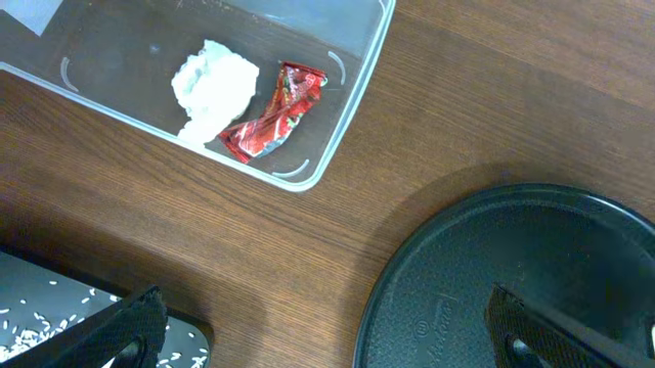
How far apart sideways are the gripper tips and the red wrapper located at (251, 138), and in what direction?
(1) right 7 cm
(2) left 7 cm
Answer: 2
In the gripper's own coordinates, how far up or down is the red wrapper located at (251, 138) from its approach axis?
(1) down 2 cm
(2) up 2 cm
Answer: 1
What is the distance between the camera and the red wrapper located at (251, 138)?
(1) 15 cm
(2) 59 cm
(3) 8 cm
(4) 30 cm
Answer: 4
